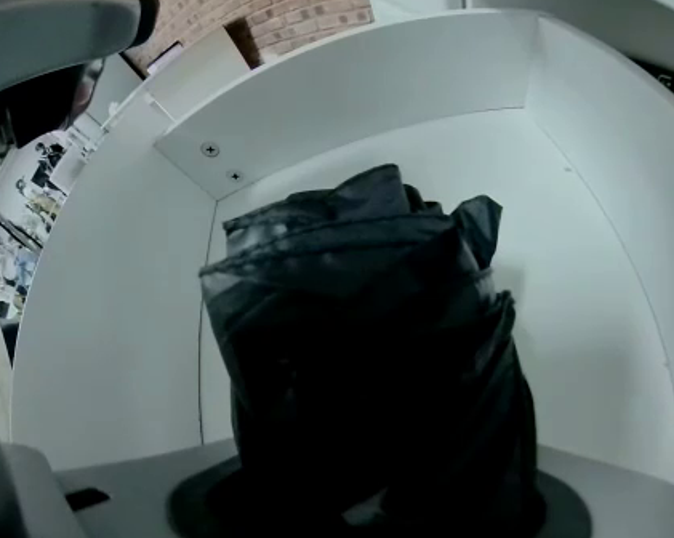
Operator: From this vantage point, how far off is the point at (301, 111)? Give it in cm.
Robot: Looks like 17.8 cm.
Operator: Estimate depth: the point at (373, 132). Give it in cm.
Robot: 19.7 cm.
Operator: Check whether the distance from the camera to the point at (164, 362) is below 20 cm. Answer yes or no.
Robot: yes
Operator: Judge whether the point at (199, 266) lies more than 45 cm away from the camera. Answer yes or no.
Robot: no
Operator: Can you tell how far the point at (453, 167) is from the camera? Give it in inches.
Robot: Depth: 6.2 in.
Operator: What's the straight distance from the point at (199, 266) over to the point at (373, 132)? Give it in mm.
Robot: Close to 182 mm.
